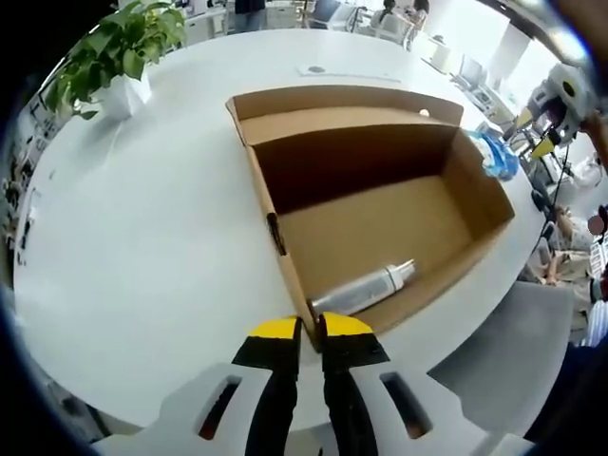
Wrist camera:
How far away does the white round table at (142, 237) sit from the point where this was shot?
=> 0.187 metres
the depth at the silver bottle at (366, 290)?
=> 0.169 metres
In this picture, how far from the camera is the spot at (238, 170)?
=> 0.238 metres
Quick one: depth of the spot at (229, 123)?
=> 0.272 metres
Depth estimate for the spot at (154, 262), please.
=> 0.179 metres
